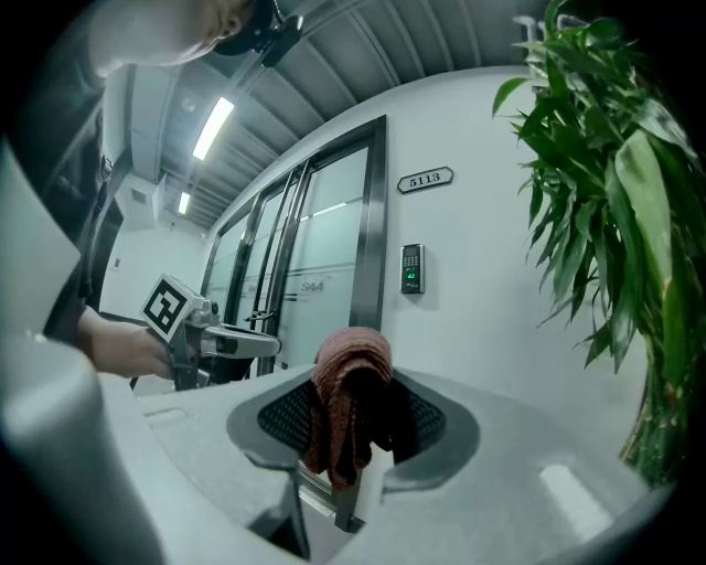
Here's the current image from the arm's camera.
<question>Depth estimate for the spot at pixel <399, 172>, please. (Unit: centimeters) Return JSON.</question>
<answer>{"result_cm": 78}</answer>
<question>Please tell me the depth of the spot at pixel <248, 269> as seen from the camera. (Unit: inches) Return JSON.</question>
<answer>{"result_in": 63}</answer>
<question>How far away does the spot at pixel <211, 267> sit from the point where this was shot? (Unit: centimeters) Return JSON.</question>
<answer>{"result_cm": 294}</answer>
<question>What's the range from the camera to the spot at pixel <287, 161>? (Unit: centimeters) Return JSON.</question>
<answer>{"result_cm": 184}</answer>
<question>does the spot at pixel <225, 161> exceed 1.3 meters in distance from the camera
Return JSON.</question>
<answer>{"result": true}</answer>
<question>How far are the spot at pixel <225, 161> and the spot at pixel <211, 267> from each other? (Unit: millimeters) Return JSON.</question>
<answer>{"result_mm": 2148}</answer>
